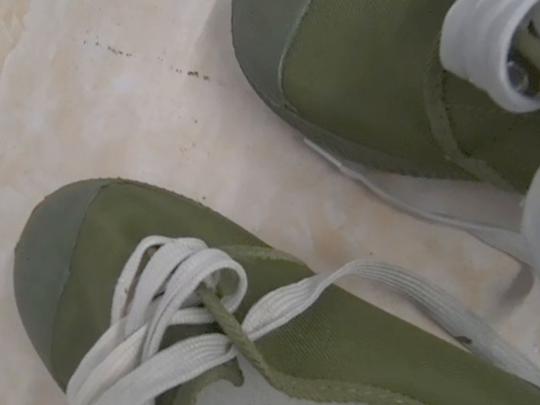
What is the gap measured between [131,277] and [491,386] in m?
0.110

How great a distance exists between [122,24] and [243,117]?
8.8 centimetres

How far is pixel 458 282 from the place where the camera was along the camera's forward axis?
202 mm

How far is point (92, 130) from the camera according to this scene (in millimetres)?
269

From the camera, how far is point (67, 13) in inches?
11.50

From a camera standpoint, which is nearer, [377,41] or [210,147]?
[377,41]

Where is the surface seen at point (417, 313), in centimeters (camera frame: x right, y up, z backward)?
(5.6, -4.1, -20.2)

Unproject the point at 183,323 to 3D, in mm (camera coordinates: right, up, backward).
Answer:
(-26, -34, -146)

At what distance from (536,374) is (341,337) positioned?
0.264 ft

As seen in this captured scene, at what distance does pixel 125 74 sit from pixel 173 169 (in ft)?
0.190

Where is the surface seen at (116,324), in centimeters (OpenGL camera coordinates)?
(-4.6, -3.5, -14.7)

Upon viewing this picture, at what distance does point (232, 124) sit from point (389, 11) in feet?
0.273

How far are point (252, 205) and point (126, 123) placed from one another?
0.081 metres

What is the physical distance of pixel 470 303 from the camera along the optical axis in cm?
19.9

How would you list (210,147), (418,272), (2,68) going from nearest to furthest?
(418,272)
(210,147)
(2,68)

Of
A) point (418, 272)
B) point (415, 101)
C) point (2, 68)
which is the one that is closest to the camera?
point (415, 101)

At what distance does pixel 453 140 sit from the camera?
171mm

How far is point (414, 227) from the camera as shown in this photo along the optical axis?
0.212 m

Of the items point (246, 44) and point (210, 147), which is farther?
point (210, 147)

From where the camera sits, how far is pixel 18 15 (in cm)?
30.4

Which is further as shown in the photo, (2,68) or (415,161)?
(2,68)

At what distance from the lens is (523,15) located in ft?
0.437

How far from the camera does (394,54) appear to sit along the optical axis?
0.612ft
